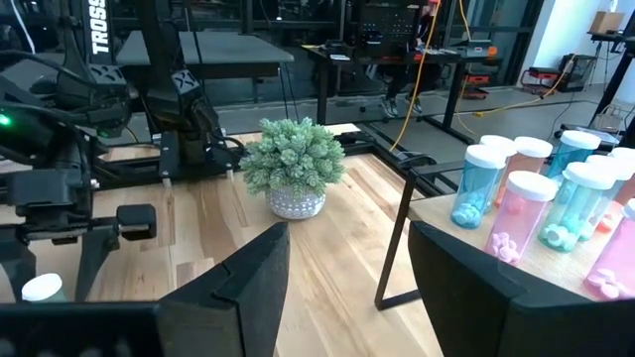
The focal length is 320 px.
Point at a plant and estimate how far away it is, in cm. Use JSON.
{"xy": [292, 160], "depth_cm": 41.5}
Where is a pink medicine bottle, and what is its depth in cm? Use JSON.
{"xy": [534, 149], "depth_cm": 24.6}
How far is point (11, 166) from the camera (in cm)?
57.0
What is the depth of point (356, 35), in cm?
220.1
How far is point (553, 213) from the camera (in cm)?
23.6
